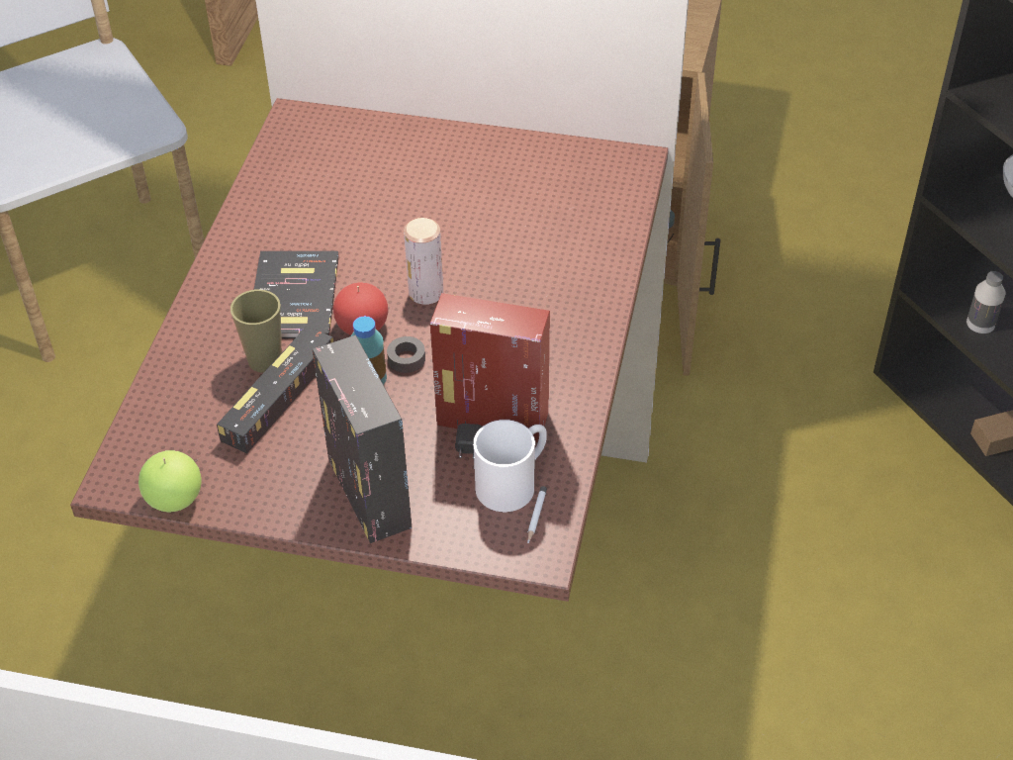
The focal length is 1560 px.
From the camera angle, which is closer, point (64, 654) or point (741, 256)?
point (64, 654)

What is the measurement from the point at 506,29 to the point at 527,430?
30.01 inches

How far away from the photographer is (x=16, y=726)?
1753mm

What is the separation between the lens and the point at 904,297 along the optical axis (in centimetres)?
314.4

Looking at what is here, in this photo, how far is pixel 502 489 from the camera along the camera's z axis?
2.041 metres

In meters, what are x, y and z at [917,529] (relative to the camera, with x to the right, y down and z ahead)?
(0.810, 0.295, 3.067)

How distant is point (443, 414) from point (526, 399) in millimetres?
133

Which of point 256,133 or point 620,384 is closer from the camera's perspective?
point 620,384

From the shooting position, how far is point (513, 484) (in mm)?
2036

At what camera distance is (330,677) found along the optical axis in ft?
9.369

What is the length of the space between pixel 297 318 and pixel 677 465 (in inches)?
44.39

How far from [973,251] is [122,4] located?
2.435 metres

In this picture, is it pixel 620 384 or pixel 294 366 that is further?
pixel 620 384

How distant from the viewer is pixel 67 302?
352.3cm

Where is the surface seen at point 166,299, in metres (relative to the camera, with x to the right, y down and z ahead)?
(-0.770, -0.183, 3.526)

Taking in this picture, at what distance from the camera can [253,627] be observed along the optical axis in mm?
2930

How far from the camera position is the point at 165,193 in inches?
148.54

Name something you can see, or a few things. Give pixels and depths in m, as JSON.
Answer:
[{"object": "mug", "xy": [506, 449], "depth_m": 2.100}, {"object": "pen", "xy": [536, 512], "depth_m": 2.064}]
